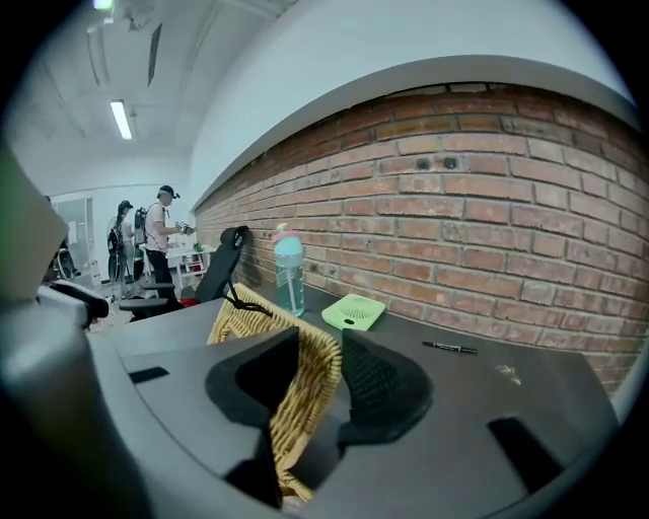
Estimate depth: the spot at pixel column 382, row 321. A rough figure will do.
41cm
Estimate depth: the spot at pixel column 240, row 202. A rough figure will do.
106cm
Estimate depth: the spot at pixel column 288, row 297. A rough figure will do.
44cm
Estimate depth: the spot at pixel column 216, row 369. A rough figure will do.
4cm
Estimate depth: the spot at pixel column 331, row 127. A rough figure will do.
48cm
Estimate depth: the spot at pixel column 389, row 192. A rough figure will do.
40cm
